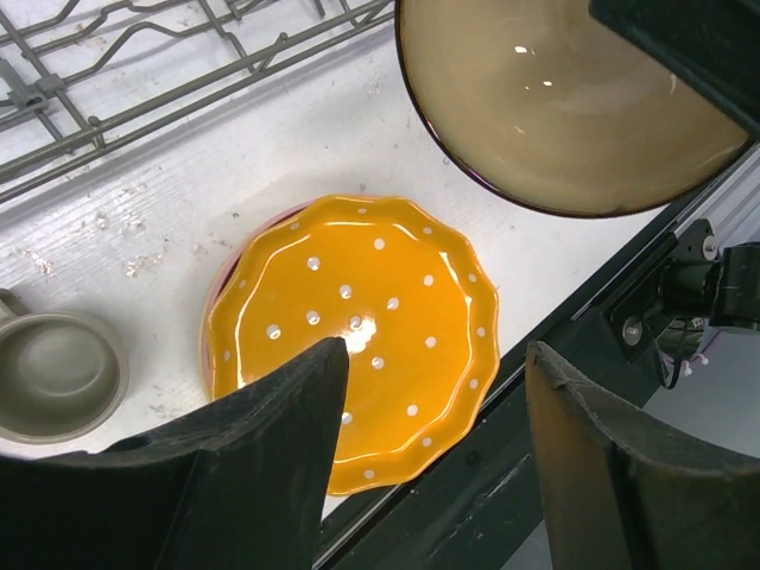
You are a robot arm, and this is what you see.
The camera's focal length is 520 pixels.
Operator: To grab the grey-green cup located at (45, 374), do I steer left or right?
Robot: Left
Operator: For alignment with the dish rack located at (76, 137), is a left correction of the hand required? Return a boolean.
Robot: True
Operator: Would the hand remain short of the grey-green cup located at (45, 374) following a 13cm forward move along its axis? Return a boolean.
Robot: False
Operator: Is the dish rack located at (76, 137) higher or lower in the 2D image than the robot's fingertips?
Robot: Higher
